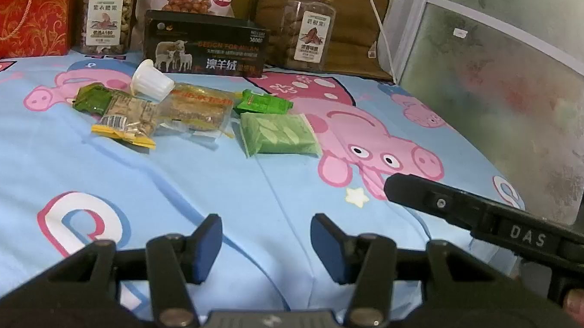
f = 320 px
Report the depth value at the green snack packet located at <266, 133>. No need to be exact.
It's about 33 cm away.
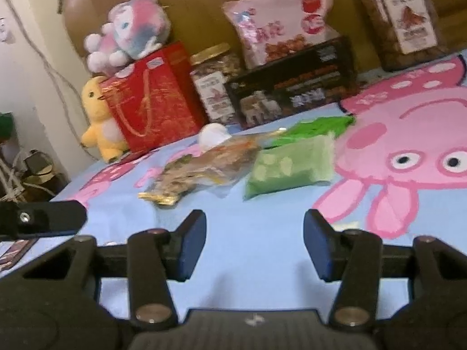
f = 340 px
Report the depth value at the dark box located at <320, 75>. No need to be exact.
It's about 47 cm away.
